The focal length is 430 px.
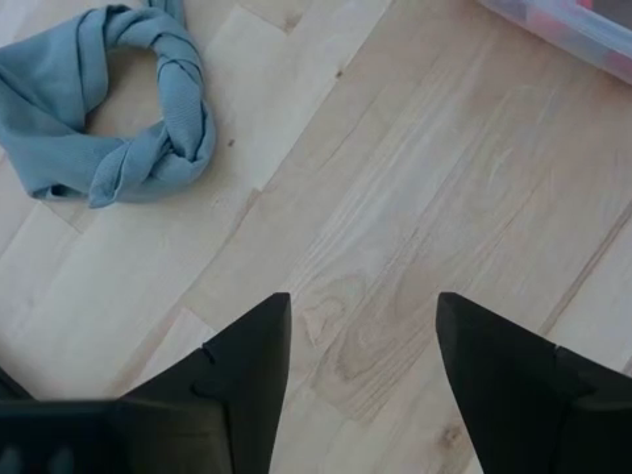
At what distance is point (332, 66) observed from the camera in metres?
0.279

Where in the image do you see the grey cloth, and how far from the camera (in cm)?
[102, 119], 30.7 cm

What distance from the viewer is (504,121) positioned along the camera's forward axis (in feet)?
0.832

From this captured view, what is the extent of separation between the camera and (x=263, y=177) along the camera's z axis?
282 mm

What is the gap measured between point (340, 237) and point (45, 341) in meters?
0.222

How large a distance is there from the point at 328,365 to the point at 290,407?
36 mm

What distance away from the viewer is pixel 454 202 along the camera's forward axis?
25.6 cm

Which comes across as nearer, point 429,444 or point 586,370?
point 586,370

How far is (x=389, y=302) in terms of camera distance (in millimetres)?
259

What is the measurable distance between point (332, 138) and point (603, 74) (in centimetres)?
16.5

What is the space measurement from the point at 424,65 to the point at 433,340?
170mm

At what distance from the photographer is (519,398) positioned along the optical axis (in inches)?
2.66

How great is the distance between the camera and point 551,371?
0.208ft

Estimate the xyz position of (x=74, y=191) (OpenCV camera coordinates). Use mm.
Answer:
(-168, -32, 301)

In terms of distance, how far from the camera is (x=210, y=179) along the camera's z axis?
0.948 feet

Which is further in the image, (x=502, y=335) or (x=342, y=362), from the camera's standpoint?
(x=342, y=362)

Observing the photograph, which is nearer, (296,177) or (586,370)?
(586,370)

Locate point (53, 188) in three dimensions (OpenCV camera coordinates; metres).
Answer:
(-0.182, -0.033, 0.299)
